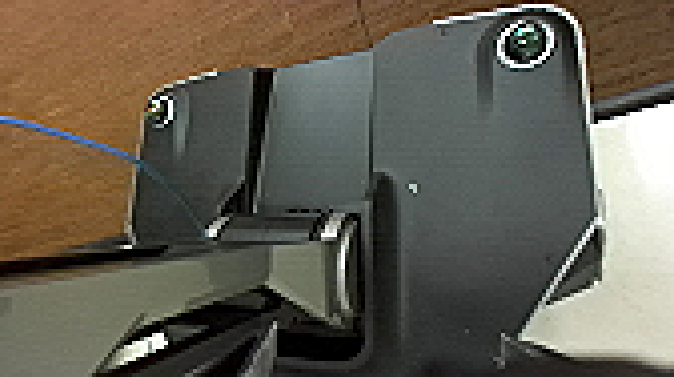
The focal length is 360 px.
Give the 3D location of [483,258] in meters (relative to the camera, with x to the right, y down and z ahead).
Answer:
(0.157, 0.075, 0.388)

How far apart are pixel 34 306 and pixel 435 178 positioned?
363mm

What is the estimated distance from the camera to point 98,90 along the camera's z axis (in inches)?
43.49

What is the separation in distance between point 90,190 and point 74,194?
5.9 cm

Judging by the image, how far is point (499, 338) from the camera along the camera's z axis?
35.4 cm

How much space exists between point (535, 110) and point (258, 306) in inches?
13.66

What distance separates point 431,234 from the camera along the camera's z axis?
1.332 feet

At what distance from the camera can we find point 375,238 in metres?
0.420

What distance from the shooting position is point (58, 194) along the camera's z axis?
3.476ft

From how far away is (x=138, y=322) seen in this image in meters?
0.186

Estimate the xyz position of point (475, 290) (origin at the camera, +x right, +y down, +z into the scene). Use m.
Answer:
(0.148, 0.109, 0.385)

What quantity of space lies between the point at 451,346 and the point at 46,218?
122.0cm

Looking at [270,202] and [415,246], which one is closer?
[415,246]

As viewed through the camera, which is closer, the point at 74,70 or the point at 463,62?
the point at 463,62

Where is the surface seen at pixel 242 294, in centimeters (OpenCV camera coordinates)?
(-7.9, 9.0, 30.5)

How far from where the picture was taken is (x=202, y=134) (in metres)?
0.564

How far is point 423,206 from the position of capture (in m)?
0.414

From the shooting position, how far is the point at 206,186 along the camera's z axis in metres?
0.540

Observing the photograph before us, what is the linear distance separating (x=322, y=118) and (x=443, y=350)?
337mm

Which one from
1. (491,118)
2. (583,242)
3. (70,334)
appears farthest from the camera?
(491,118)

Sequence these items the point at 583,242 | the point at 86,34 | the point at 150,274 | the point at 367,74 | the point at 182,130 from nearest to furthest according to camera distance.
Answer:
1. the point at 150,274
2. the point at 583,242
3. the point at 367,74
4. the point at 182,130
5. the point at 86,34

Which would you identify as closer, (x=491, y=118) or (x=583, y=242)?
(x=583, y=242)

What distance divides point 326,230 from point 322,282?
51 mm
